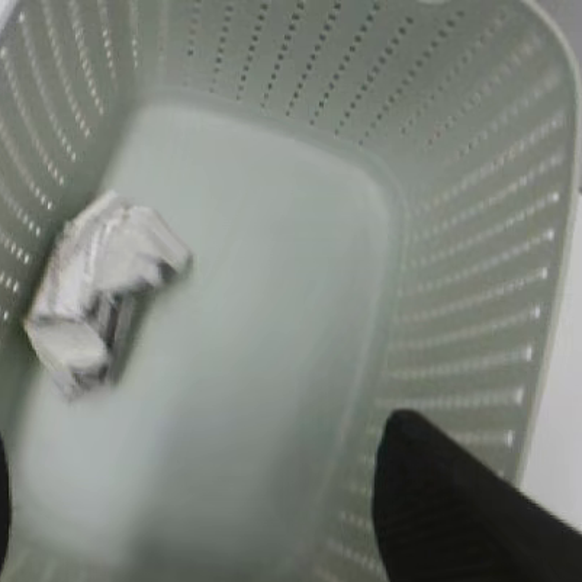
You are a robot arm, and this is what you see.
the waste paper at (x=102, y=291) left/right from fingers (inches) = left: 1.2
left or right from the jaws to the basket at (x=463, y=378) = right
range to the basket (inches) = 7.8
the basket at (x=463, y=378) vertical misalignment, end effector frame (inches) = down: 0.9
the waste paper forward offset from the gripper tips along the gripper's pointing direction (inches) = 5.1
